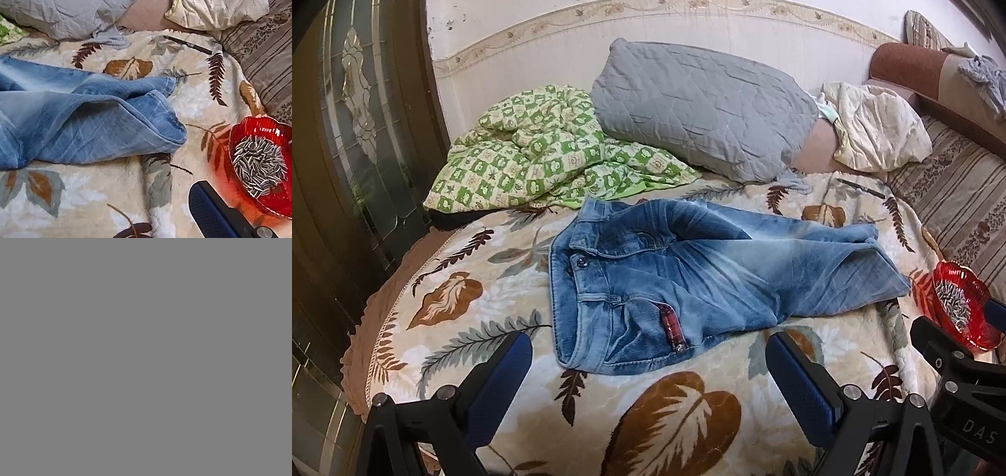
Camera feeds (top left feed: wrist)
Q1. The pen @ [191, 45]: less than 300 millimetres from camera? Answer yes or no.
A1. no

Q2. Measure how much further back the surface at [157, 63] is relative to the surface at [74, 104]. Give it in millimetres. Roughly is fine. Say it as you would aloud.
A2. three hundred seven millimetres

Q3. Depth estimate for the surface at [60, 136], please. Give it in millimetres. Roughly is fine. Say it as you would aloud.
A3. three hundred six millimetres

Q4. Between the surface at [60, 136] and the pen @ [191, 45], how far is it (millimetres)? Roughly is fine. Say it as you would aloud.
A4. five hundred twenty-eight millimetres

